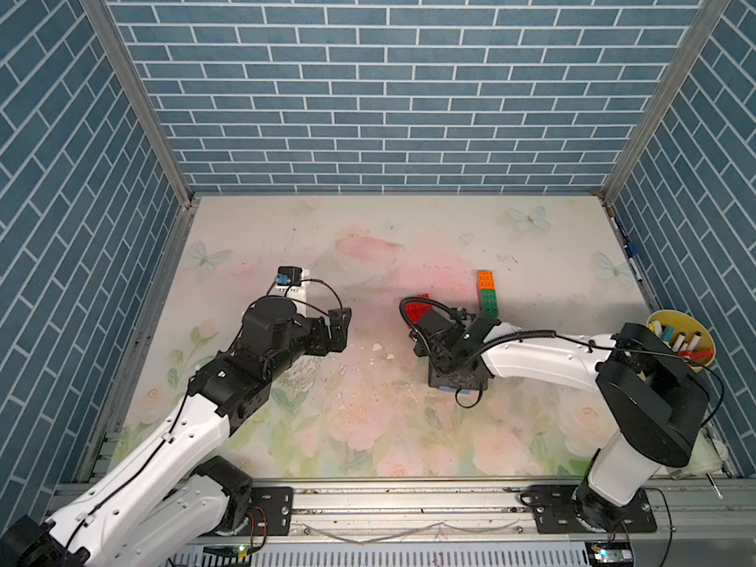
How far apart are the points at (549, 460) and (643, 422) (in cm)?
41.8
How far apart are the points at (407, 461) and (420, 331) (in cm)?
27.1
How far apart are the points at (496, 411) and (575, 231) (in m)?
0.55
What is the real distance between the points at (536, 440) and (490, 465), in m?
0.10
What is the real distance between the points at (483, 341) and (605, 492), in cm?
27.4
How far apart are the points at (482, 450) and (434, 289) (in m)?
0.36
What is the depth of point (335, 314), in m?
0.71
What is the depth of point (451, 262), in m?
1.09
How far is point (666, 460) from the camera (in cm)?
46.9
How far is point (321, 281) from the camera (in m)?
0.68
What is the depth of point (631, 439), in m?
0.49
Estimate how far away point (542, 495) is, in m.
0.77
